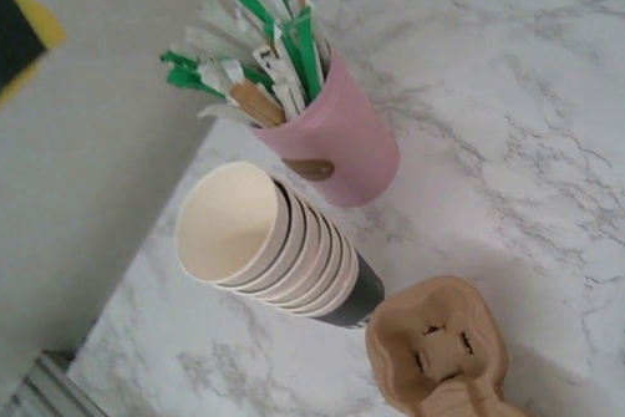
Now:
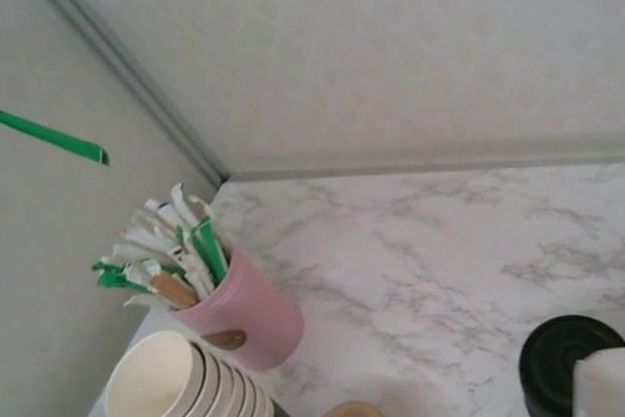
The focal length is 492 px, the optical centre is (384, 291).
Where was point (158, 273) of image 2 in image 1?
[241, 80]
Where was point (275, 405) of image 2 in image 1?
[360, 259]
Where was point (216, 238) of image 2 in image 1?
[314, 42]
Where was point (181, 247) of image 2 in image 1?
[270, 47]
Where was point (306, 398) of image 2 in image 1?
[391, 251]
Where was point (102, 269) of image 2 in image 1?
[172, 62]
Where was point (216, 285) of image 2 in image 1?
[307, 104]
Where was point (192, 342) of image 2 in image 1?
[276, 182]
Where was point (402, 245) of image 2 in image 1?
[540, 80]
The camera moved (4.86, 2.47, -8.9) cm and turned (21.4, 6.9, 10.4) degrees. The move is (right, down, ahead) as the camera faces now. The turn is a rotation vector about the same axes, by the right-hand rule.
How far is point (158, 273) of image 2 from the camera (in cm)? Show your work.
Same point in image 1: (241, 80)
Lens distortion: small
Without the rotation = (241, 80) rotated by (-21.4, -6.9, -10.4) degrees = (168, 303)
Shift in y = 303 − 273 = 30 px
Pixels from centre = 303 − 291 = 12 px
Depth = (focal length × move down − pixels from centre × move ahead) ÷ shift = (492 × 2.47 − 12 × (-8.9)) ÷ 30 = (1215.24 − (-106.8)) ÷ 30 = 1322.04 ÷ 30 = 44.1 cm
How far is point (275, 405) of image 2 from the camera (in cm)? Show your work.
Same point in image 1: (360, 259)
Lens distortion: small
Without the rotation = (360, 259) rotated by (-21.4, -6.9, -10.4) degrees = (309, 459)
Shift in y = 459 − 405 = 54 px
Pixels from centre = 459 − 291 = 168 px
Depth = (focal length × move down − pixels from centre × move ahead) ÷ shift = (492 × 2.47 − 168 × (-8.9)) ÷ 54 = (1215.24 − (-1495.2)) ÷ 54 = 2710.44 ÷ 54 = 50.2 cm
